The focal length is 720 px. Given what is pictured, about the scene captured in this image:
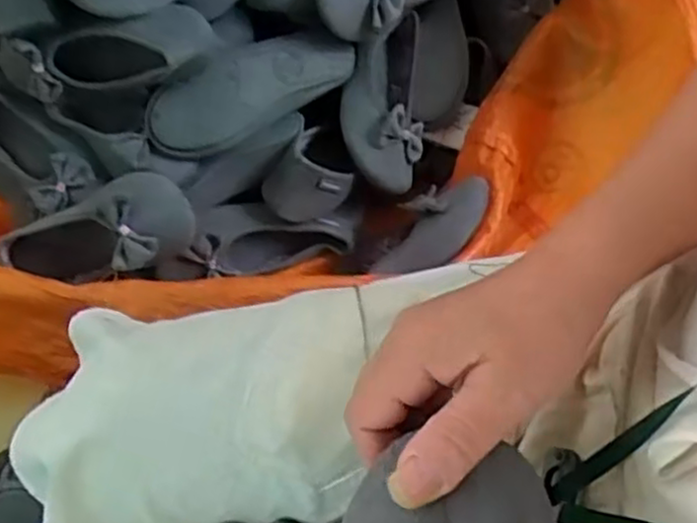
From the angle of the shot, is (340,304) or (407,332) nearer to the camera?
(407,332)

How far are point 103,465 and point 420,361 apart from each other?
20.7 cm

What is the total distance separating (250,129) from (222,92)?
53 millimetres

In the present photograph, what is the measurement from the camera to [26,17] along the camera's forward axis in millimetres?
732

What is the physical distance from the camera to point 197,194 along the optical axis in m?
0.813

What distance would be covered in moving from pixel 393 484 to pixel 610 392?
0.143 metres

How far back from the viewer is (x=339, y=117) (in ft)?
2.872

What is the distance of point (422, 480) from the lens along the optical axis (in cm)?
27.6

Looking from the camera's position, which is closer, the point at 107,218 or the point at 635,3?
the point at 107,218

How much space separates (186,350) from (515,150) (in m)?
0.523

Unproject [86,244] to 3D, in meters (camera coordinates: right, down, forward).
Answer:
(-0.299, -0.020, 0.823)

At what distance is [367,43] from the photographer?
2.687ft

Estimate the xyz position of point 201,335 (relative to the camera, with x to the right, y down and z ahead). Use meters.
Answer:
(-0.087, 0.044, 0.428)

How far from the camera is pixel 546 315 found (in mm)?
286

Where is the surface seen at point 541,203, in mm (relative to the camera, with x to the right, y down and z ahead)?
(228, -68, 851)

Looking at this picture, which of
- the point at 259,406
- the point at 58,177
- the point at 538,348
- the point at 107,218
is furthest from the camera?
the point at 58,177

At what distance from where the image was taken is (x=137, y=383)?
40.2cm

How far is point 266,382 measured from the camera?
39.7 cm

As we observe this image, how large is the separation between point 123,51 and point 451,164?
0.410m

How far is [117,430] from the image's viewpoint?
39.4cm

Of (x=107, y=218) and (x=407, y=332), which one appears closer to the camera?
(x=407, y=332)

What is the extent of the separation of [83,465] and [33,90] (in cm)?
52.8

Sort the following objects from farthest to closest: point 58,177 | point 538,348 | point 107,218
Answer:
point 58,177 > point 107,218 > point 538,348
